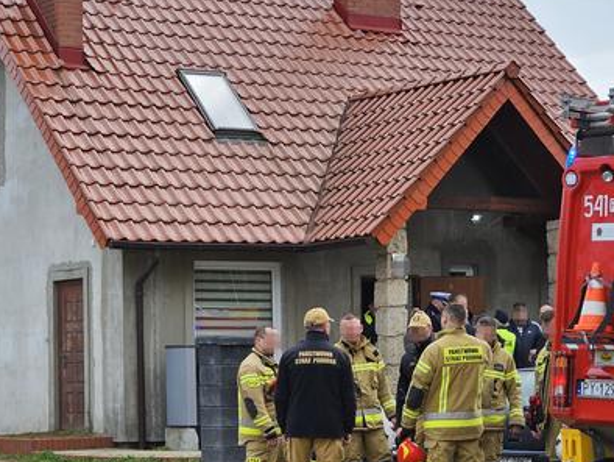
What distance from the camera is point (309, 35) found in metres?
27.2

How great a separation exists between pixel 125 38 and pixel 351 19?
14.2 ft

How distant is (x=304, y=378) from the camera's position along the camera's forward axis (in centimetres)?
1451

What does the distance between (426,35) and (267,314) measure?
21.4ft

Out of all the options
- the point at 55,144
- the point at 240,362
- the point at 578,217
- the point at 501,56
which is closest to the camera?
the point at 578,217

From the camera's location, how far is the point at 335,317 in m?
24.0

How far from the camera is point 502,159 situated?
79.3 feet

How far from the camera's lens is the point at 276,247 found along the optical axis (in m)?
23.0

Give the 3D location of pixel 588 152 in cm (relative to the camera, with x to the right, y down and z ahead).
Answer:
(205, -57, 1393)

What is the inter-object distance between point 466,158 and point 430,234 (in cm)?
115

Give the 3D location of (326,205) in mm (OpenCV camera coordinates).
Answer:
(239, -315, 23502)

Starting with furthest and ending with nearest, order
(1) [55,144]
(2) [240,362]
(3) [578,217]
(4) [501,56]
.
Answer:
(4) [501,56] → (1) [55,144] → (2) [240,362] → (3) [578,217]

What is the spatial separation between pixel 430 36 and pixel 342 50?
6.30 ft

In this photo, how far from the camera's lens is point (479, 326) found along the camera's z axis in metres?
15.8

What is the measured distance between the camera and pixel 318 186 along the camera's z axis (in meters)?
24.1

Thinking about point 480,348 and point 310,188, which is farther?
point 310,188

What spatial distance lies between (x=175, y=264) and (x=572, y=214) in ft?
32.1

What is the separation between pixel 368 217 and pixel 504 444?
257 inches

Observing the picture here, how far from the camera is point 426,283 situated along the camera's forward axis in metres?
24.5

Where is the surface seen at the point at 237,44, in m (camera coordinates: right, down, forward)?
(-0.95, -2.54, 26.21)

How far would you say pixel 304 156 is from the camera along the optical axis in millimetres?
24541

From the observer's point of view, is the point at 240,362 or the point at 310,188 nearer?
the point at 240,362

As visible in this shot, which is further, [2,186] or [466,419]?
[2,186]
